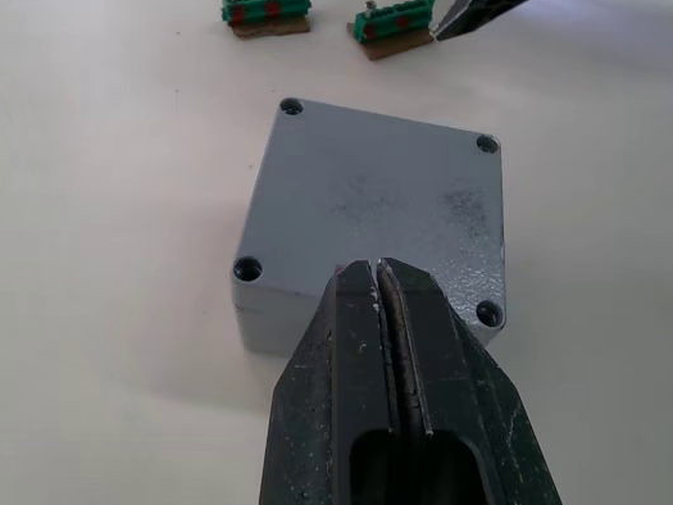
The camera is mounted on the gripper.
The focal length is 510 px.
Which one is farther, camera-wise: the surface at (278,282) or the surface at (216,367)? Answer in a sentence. The surface at (216,367) is more distant.
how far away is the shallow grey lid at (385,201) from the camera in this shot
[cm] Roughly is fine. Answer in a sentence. The depth is 14 cm.
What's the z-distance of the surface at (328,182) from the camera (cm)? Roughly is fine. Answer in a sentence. That's 14 cm.
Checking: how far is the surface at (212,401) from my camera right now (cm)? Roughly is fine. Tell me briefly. Roughly 16 cm.
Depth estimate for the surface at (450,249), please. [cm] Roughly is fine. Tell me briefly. About 14 cm from the camera.
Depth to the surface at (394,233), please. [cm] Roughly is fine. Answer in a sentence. Its depth is about 14 cm.
